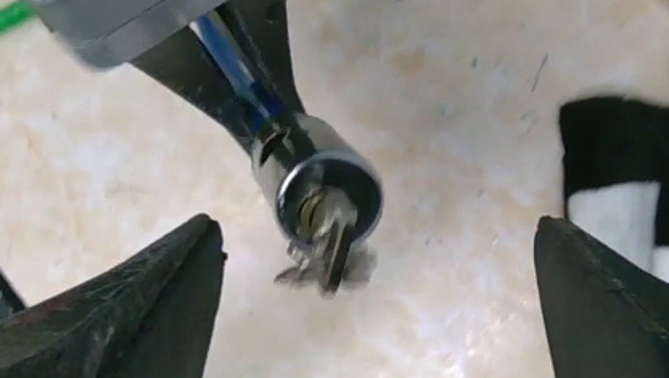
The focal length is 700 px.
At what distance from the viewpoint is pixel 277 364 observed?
430 millimetres

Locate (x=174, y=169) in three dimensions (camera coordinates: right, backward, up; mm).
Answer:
(-97, -437, 13)

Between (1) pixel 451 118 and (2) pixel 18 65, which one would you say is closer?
(1) pixel 451 118

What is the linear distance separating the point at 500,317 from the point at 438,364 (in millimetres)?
46

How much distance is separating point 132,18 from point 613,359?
0.096 metres

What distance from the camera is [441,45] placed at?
41.0 cm

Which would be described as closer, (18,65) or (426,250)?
(426,250)

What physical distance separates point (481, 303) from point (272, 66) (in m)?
0.237

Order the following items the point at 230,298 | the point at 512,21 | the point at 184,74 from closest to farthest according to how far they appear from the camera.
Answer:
the point at 184,74, the point at 512,21, the point at 230,298

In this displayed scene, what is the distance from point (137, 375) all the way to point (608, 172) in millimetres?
326

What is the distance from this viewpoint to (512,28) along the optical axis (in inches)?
15.85

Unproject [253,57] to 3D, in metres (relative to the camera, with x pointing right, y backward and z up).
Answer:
(-0.025, -0.222, 0.042)

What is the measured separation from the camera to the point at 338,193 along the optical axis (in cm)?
15.5

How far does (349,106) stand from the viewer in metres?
0.419

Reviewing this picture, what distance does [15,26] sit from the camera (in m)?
0.450

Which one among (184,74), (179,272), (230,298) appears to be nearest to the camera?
(179,272)

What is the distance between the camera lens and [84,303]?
101mm

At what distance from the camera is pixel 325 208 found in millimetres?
153

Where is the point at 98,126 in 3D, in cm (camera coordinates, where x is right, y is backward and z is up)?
(-14.4, -44.4, 4.0)

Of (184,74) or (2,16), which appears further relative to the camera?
(2,16)

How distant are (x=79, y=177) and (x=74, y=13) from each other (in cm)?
35.0

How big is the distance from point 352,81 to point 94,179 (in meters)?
0.171

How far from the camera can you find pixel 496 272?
40.8cm
